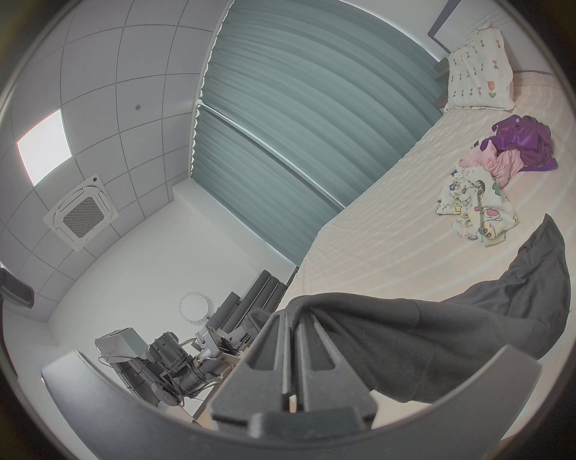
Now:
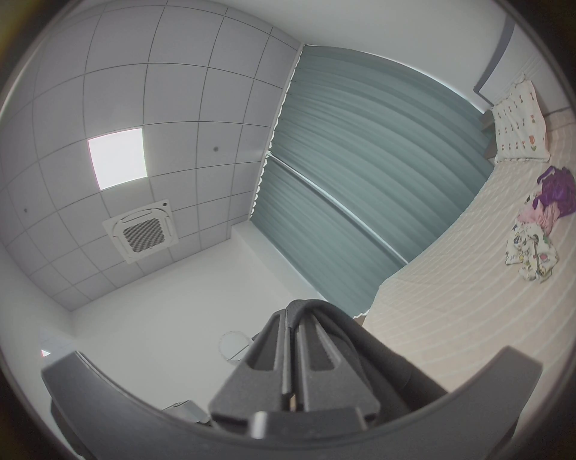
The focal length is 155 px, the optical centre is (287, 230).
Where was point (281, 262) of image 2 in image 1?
[227, 217]
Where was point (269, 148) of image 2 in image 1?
[200, 97]
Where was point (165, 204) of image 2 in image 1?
[95, 179]
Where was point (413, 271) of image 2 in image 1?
[345, 217]
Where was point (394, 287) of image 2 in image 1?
[327, 233]
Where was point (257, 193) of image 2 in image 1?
[193, 147]
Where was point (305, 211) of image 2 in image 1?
[242, 161]
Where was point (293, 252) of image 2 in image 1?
[237, 206]
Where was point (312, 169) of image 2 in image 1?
[245, 115]
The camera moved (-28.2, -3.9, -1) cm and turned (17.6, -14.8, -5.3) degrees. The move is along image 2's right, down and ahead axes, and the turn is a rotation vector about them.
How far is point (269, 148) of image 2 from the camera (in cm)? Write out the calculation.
Same point in image 1: (200, 97)
Lens distortion: too large to triangulate
Depth ≈ 241.8 cm
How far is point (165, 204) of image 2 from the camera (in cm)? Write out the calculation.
Same point in image 1: (95, 179)
Lens distortion: too large to triangulate
Depth ≈ 176.7 cm
